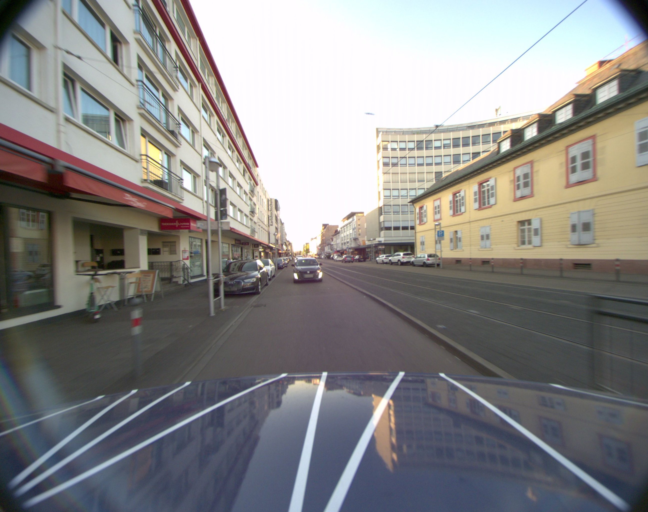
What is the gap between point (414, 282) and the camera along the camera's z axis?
38.6 ft

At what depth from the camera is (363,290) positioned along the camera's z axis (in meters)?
9.64

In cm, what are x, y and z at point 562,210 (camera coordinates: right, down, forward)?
(1536, -310, 1472)

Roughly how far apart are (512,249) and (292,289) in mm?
18088

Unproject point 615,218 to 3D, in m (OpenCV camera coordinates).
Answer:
(15.66, -2.15, 12.28)

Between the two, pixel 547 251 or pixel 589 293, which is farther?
pixel 547 251

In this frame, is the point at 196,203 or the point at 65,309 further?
the point at 196,203

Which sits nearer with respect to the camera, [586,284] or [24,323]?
[24,323]

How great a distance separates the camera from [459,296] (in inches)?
308

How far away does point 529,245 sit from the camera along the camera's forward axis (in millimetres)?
17153

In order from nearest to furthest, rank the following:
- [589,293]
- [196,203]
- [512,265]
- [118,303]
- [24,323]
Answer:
[24,323], [118,303], [589,293], [196,203], [512,265]

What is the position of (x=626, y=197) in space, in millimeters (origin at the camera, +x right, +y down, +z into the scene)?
(15702, -3150, 11843)

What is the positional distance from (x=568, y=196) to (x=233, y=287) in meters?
20.3

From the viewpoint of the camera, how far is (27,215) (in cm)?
516

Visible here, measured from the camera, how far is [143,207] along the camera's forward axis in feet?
16.4

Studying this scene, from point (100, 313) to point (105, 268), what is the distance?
661cm

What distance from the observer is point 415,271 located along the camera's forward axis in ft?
64.7

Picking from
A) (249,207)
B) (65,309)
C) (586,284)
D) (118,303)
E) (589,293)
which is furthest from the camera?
(249,207)

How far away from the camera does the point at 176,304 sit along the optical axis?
8.33 metres

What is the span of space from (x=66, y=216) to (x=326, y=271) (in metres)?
18.0

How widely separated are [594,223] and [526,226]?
4511mm

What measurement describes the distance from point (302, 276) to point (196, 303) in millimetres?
5637

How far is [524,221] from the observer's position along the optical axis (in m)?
17.4
